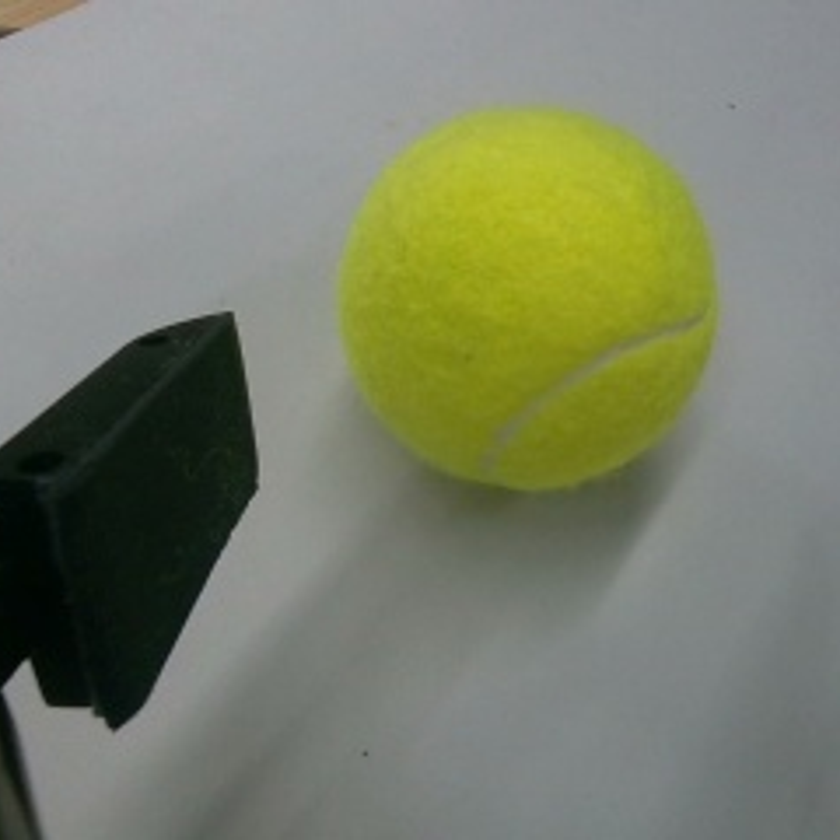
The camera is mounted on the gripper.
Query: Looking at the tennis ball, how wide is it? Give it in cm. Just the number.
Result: 6
